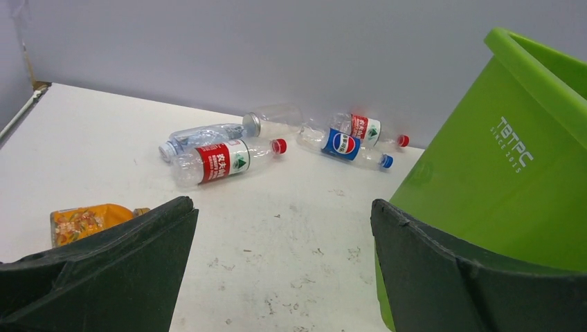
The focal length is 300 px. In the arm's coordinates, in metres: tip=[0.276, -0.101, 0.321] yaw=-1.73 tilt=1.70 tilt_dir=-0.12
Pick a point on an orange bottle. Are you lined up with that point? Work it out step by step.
Orange bottle: at (86, 223)
Where the gripper would land if it went straight down: below the picture
Gap right in the picture ≈ -0.185 m
Gap up in the picture ≈ 0.124 m
Picture right, in the arm's axes = (cos(yaw), sin(yaw)) = (cos(-1.73), sin(-1.73)) = (-0.159, -0.987)
Picture up, in the arm's axes = (-sin(yaw), cos(yaw)) = (0.987, -0.159)
Move = gap right × picture right + gap up × picture up = -0.185 × (-0.159, -0.987) + 0.124 × (0.987, -0.159) = (0.152, 0.163) m
Target = tip + move = (0.276, -0.101) + (0.152, 0.163) = (0.428, 0.062) m
Distance to move = √(0.152² + 0.163²) = 0.223 m
Lined up (within 0.02 m)? 0.223 ≥ 0.02, so no
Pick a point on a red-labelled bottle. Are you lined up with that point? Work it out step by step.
Red-labelled bottle: at (222, 160)
Where the gripper would land if it went straight down: below the picture
Gap right in the picture ≈ -0.044 m
Gap up in the picture ≈ 0.293 m
Picture right, in the arm's axes = (cos(yaw), sin(yaw)) = (cos(-1.73), sin(-1.73)) = (-0.159, -0.987)
Picture up, in the arm's axes = (-sin(yaw), cos(yaw)) = (0.987, -0.159)
Move = gap right × picture right + gap up × picture up = -0.044 × (-0.159, -0.987) + 0.293 × (0.987, -0.159) = (0.296, -0.003) m
Target = tip + move = (0.276, -0.101) + (0.296, -0.003) = (0.572, -0.104) m
Distance to move = √(0.296² + (-0.003)²) = 0.296 m
Lined up (within 0.02 m)? 0.296 ≥ 0.02, so no
